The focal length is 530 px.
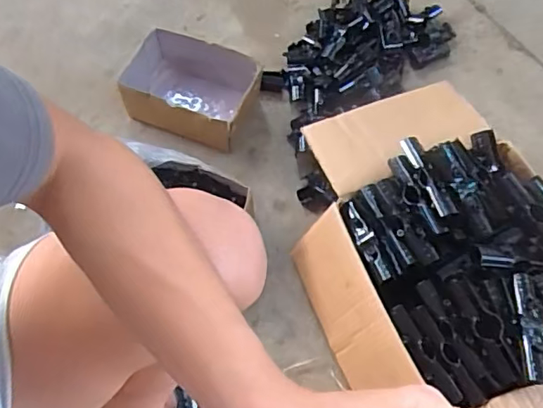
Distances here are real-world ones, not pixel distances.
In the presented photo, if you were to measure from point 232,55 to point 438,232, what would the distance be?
1.555 feet

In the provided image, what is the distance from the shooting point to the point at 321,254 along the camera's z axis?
0.773 metres

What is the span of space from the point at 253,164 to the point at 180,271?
0.633m

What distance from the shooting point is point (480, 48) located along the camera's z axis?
1061 mm

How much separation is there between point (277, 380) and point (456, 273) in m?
0.465

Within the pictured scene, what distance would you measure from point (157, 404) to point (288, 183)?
0.431 m

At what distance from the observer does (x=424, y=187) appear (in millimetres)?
710

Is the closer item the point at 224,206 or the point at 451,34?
the point at 224,206

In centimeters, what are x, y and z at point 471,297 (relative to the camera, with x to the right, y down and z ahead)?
(24.9, 11.6, 66.3)

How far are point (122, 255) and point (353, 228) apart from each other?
46.5cm

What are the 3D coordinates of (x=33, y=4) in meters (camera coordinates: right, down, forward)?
(-0.509, -0.426, 1.140)

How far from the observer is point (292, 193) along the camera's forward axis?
904mm

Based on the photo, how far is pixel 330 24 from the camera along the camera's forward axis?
101.6 cm

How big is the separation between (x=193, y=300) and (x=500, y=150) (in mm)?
650

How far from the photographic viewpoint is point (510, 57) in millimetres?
1051

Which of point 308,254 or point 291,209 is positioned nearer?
point 308,254

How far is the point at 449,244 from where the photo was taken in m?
0.692

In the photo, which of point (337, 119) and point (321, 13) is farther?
point (321, 13)

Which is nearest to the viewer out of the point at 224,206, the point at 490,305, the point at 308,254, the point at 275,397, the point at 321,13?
the point at 275,397

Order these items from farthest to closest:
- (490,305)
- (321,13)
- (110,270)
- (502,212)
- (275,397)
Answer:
(321,13)
(502,212)
(490,305)
(110,270)
(275,397)

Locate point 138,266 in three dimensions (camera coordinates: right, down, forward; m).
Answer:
(-0.079, 0.038, 0.319)

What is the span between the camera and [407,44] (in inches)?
40.58

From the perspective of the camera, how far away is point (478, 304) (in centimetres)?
65.9
